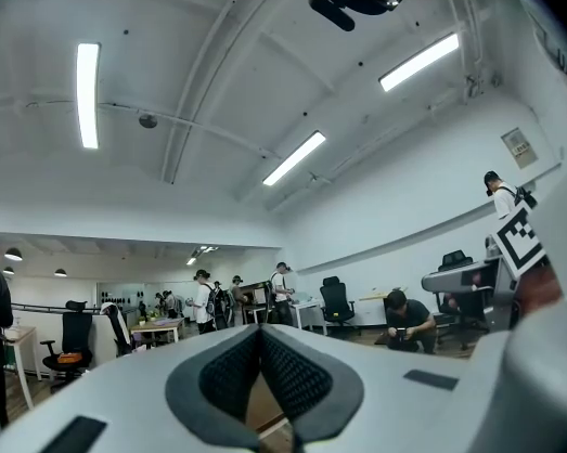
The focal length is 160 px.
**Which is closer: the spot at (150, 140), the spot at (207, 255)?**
spot at (150, 140)

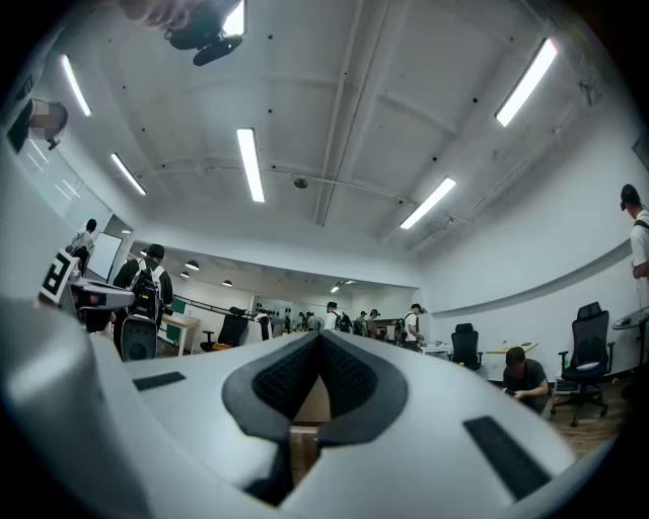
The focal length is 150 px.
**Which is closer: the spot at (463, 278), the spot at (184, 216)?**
spot at (463, 278)

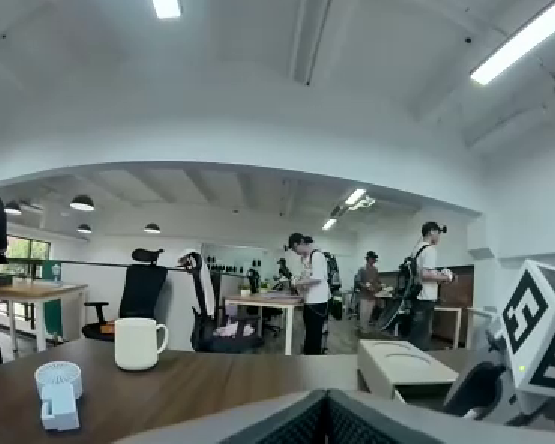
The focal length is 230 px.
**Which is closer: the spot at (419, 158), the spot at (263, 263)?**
spot at (419, 158)

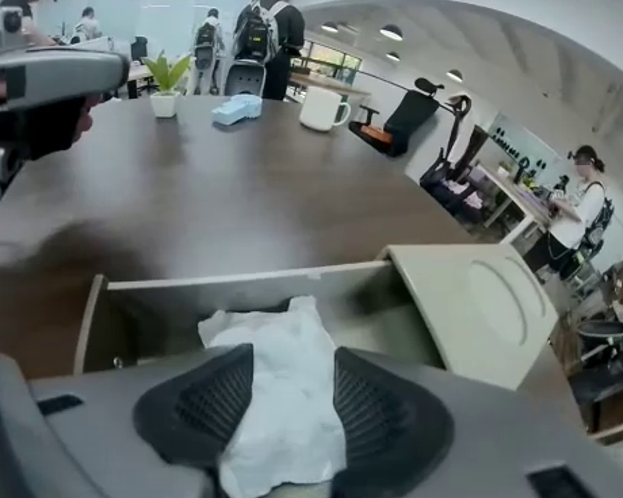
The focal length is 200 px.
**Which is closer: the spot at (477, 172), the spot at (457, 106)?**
spot at (457, 106)

